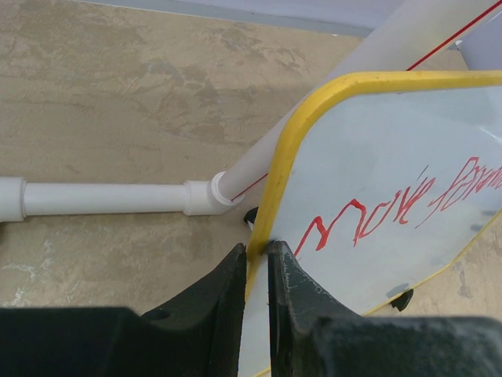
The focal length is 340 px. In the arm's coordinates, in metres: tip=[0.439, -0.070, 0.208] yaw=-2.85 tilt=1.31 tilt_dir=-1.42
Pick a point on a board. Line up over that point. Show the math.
Board: pixel (396, 176)
Spot straight below the gripper: (262, 246)
Offset right in the image ≈ 0.061 m
Offset up in the image ≈ 0.037 m
Image right, in the arm's axes = (cos(yaw), sin(yaw)) = (cos(-2.85), sin(-2.85)) = (-0.958, -0.287)
Image up, in the arm's axes = (-sin(yaw), cos(yaw)) = (0.287, -0.958)
Move = offset right * image right + offset up * image up = 0.061 * (-0.958, -0.287) + 0.037 * (0.287, -0.958) = (-0.048, -0.053) m
Target = tip + move = (0.439, -0.070) + (-0.048, -0.053) = (0.391, -0.123) m
Distance to move = sqrt((-0.048)^2 + (-0.053)^2) = 0.072 m
Lined up before moving (within 0.02 m)? 0.072 >= 0.02, so no
